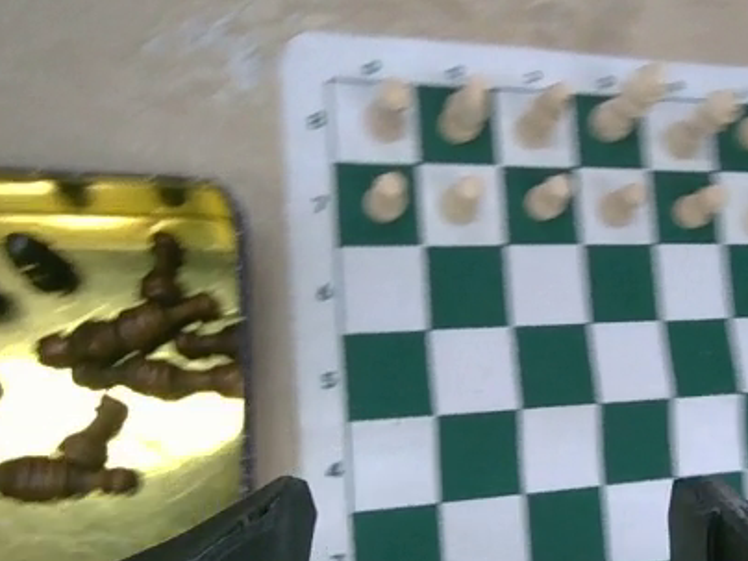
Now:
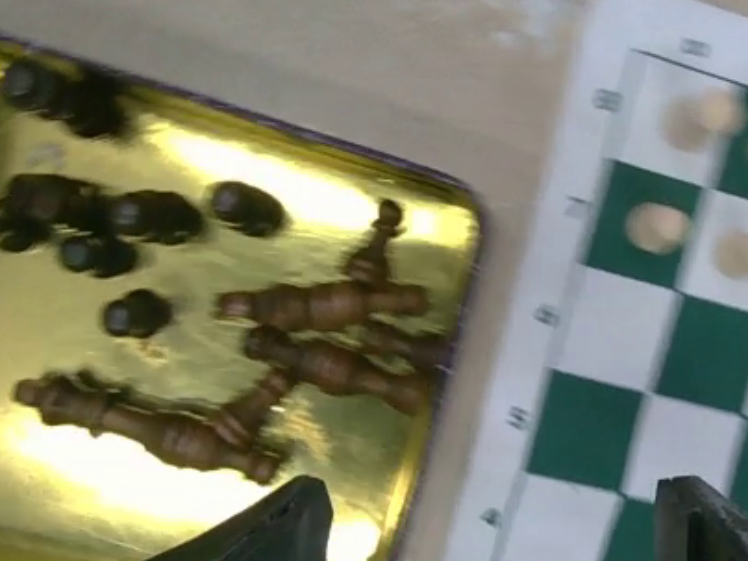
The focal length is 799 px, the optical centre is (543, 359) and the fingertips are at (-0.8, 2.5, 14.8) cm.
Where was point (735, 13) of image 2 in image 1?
[393, 38]
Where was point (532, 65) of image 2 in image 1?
[249, 111]
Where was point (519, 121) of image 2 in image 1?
[252, 153]
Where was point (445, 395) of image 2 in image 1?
[255, 374]
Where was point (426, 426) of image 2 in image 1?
[248, 404]
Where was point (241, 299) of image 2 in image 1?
[57, 340]
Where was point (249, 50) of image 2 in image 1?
[10, 152]
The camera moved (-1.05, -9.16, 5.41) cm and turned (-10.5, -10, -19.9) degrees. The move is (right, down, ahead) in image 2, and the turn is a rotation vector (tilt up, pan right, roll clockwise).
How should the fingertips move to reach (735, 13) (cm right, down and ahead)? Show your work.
Same point in image 1: (393, 38)
Lens distortion: small
With the camera's turn undone = (393, 38) rotated by (10.5, 10, 19.9) degrees = (680, -154)
Shift in y = -154 - 13 = -167 px
Pixels from centre = -154 - 359 = -513 px
Depth = (focal length · move down - pixels from centre · move ahead) / shift = (799 · (-9.16) - (-513) · 5.41) / (-167) = (-7318.84 - (-2775.33)) / (-167) = -4543.51 / (-167) = 27.2 cm
Right of the camera = (x - centre x) · depth / focal length = (735 - 543) · 27.2 / 799 = 6.5 cm
Down from the camera = (y - centre y) · depth / focal length = (13 - 359) · 27.2 / 799 = -11.8 cm
From the fingertips = (right, down, depth) - fingertips = (6.5, -11.8, 27.2) - (-0.8, 2.5, 14.8) = (7.3, -14.3, 12.4) cm
Between the fingers? no
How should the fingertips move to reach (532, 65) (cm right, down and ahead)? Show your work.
Same point in image 1: (249, 111)
Lens distortion: small
With the camera's turn undone = (249, 111) rotated by (10.5, 10, 19.9) degrees = (509, -113)
Shift in y = -113 - 65 = -178 px
Pixels from centre = -113 - 359 = -472 px
Depth = (focal length · move down - pixels from centre · move ahead) / shift = (799 · (-9.16) - (-472) · 5.41) / (-178) = (-7318.84 - (-2553.52)) / (-178) = -4765.32 / (-178) = 26.8 cm
Right of the camera = (x - centre x) · depth / focal length = (532 - 543) · 26.8 / 799 = -0.4 cm
Down from the camera = (y - centre y) · depth / focal length = (65 - 359) · 26.8 / 799 = -9.9 cm
From the fingertips = (right, down, depth) - fingertips = (-0.4, -9.9, 26.8) - (-0.8, 2.5, 14.8) = (0.4, -12.4, 12.0) cm
Between the fingers? no
